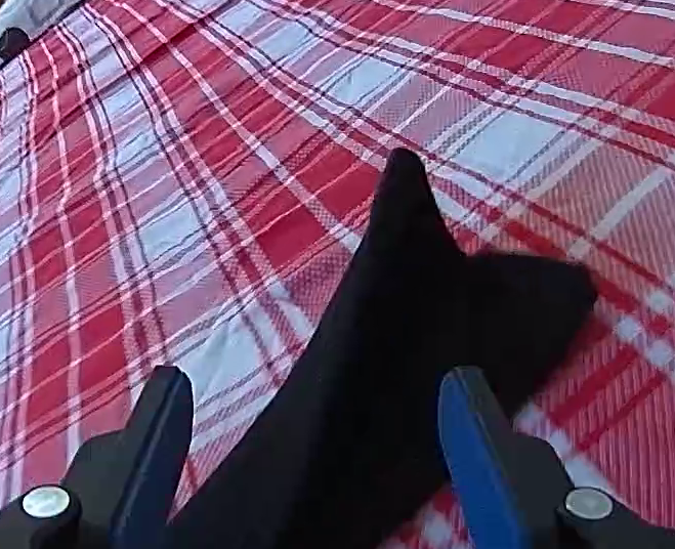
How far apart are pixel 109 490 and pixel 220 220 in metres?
0.32

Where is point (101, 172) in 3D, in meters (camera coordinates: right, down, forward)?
(-0.216, -0.091, 0.545)

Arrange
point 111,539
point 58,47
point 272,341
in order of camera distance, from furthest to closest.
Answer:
point 58,47 → point 272,341 → point 111,539

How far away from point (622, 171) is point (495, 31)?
18.1 cm

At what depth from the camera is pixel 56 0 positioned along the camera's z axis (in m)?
1.21

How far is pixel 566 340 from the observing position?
7.61 inches

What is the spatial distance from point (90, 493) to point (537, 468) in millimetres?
65

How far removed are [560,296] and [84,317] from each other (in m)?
0.30

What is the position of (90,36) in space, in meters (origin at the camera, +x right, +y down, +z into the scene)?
(-0.427, -0.407, 0.974)

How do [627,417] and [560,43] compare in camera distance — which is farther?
[560,43]

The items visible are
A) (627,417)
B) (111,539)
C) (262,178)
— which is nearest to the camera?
(111,539)

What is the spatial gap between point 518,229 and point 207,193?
25.2 cm

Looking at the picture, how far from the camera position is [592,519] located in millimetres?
75

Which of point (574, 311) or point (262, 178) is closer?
point (574, 311)

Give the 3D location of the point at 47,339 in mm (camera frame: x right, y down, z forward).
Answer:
(-195, 47, 393)

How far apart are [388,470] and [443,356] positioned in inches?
1.71

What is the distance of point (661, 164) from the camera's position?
0.726 ft

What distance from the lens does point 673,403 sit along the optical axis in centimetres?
16.4

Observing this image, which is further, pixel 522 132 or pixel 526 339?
pixel 522 132

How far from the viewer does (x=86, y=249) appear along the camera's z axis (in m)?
0.46

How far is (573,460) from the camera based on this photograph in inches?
6.60

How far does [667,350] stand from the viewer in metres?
0.17

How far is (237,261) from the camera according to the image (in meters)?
0.34
